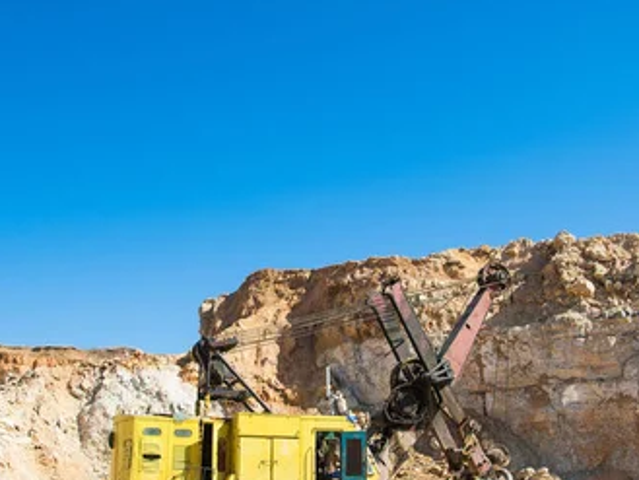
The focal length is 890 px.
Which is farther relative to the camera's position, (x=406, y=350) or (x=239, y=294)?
(x=239, y=294)

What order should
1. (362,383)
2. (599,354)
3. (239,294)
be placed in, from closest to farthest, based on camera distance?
(599,354) < (362,383) < (239,294)

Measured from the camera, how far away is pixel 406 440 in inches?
767

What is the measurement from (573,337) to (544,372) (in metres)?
0.97

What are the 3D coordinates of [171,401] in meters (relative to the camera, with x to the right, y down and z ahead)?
(-3.60, 3.94, 21.58)

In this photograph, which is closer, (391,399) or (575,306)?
(391,399)

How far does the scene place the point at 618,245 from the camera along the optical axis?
66.9 ft

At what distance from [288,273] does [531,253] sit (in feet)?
25.8

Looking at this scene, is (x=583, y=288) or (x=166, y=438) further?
(x=583, y=288)

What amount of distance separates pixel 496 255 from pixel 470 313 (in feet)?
26.2

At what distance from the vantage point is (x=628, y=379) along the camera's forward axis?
17.9 metres

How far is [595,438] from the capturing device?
18.0m

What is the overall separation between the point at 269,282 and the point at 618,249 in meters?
10.6

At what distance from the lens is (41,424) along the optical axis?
736 inches

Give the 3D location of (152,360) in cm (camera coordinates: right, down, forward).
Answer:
(-465, 336, 2463)

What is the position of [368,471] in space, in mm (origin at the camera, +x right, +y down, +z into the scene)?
(704, 3356, 12850)

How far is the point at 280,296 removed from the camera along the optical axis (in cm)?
2628

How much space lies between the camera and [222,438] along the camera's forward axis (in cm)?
1295

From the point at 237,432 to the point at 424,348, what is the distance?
373 cm

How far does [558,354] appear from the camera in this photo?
1898 centimetres

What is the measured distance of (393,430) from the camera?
1460 cm

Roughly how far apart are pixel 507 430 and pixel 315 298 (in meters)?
7.74

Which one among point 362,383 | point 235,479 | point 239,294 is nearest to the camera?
point 235,479
